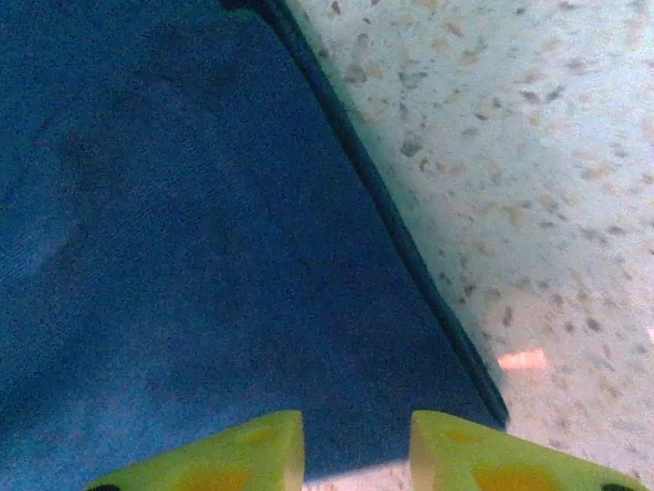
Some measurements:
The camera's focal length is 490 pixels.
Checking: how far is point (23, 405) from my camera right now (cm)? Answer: approx. 13.7 centimeters
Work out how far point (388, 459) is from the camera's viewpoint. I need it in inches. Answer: approx. 5.0 inches
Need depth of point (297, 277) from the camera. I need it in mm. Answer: approx. 111 millimeters
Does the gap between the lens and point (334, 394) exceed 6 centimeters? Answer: yes
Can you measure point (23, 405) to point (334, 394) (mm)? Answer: approx. 88 millimeters
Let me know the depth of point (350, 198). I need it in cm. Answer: approx. 10.1 centimeters
